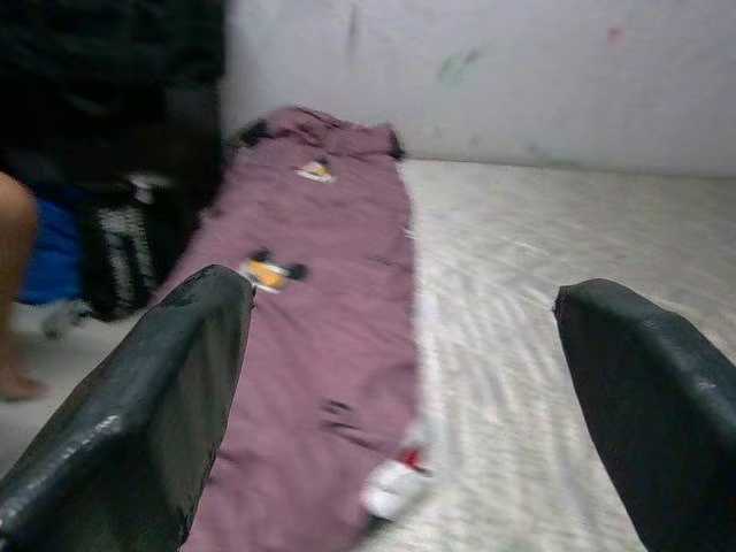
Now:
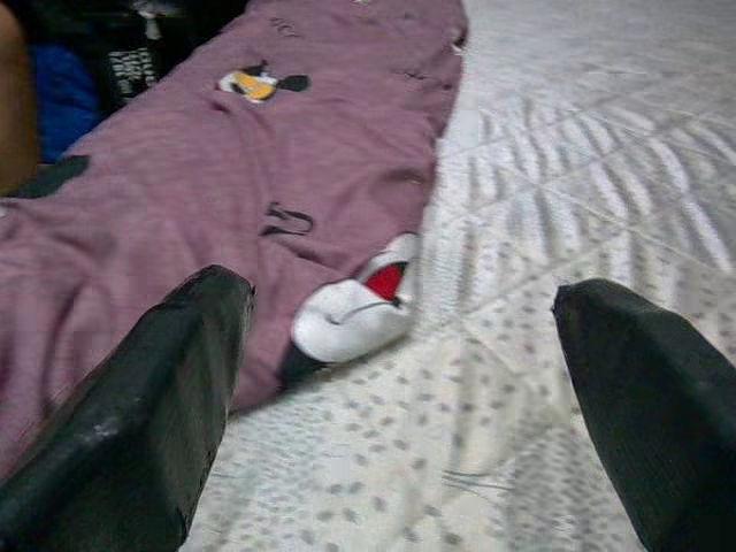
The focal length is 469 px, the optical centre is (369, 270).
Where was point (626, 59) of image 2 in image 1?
[525, 234]
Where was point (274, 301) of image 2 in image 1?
[348, 480]
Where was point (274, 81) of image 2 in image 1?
[280, 270]
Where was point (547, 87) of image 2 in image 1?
[476, 264]
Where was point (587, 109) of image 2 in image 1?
[505, 286]
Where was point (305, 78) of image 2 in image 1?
[304, 267]
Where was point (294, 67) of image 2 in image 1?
[291, 254]
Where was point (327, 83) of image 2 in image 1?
[323, 272]
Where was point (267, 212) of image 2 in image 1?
[323, 408]
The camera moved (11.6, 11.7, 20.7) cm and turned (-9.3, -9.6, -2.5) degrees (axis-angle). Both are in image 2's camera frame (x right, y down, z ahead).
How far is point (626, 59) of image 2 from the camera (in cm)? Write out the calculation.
Match in image 1: (525, 234)
Lens distortion: small
With the camera's turn undone = (525, 234) rotated by (9.3, 9.6, 2.5) degrees = (627, 159)
Parallax in y = 159 − 59 = 100 px
Pixels from centre = 159 − 270 = -111 px
Depth = (focal length × move down − pixels from centre × move ahead) / parallax = (469 × 11.7 − (-111) × 20.7) / 100 = (5487.3 − (-2297.7)) / 100 = 7785 / 100 = 77.8 cm
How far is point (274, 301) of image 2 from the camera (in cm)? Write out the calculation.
Match in image 1: (348, 480)
Lens distortion: small
With the camera's turn undone = (348, 480) rotated by (9.3, 9.6, 2.5) degrees = (419, 395)
Parallax in x = 419 − 274 = 145 px
Pixels from centre = 419 − 369 = 50 px
Depth = (focal length × move right − pixels from centre × move ahead) / parallax = (469 × 11.6 − 50 × 20.7) / 145 = (5440.4 − 1035) / 145 = 4405.4 / 145 = 30.4 cm
